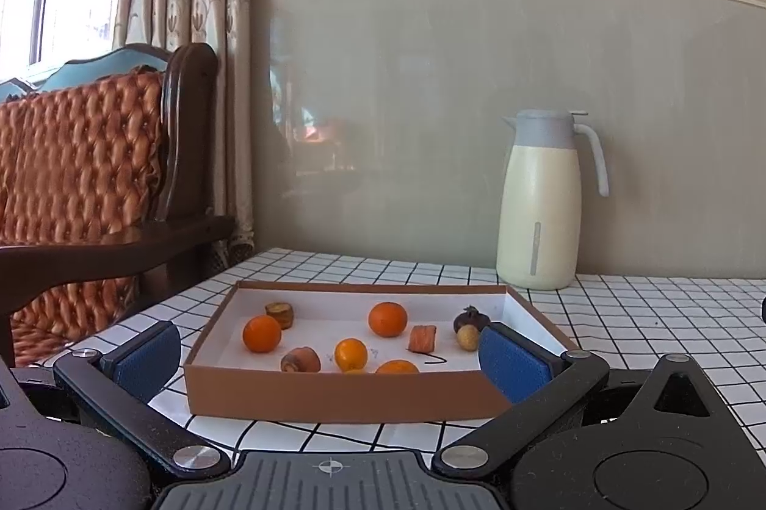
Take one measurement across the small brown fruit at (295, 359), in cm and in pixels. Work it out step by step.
True span: about 3.5 cm
Edge pixels: (281, 359), (320, 359)
Span in pixels = 320 - 281 = 39 px
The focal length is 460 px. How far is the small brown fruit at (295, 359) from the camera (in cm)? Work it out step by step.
Depth = focal length * true span / span in pixels = 460 * 3.5 / 39 = 41.3 cm
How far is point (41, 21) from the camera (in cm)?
129.5
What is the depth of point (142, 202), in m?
0.777
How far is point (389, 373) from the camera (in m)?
0.336
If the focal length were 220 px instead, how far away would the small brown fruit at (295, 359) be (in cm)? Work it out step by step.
Depth = focal length * true span / span in pixels = 220 * 3.5 / 39 = 19.7 cm
